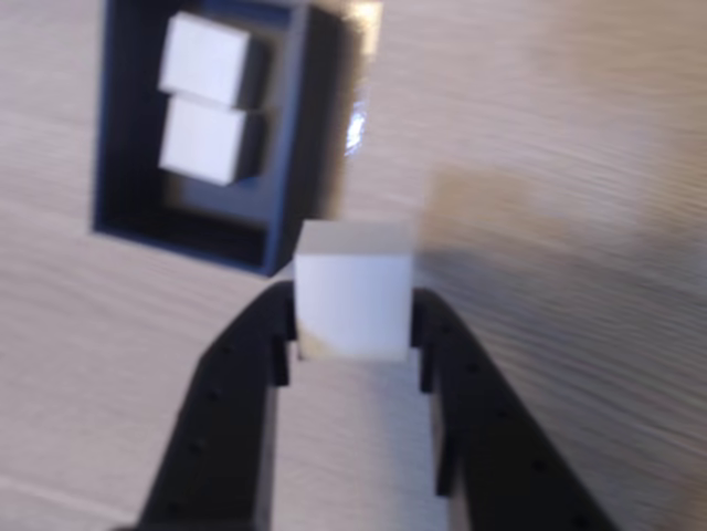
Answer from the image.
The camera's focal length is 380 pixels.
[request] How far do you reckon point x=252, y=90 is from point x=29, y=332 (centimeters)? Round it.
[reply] 15
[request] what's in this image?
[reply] A black gripper holds a white block over a wood-grain surface, next to a dark open tray with two more white blocks in it.
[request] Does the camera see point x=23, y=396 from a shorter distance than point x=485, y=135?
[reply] no
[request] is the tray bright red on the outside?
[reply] No, it's dark navy or black.
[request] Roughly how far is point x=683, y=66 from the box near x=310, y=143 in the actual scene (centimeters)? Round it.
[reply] 13
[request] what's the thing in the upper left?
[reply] A dark open tray.
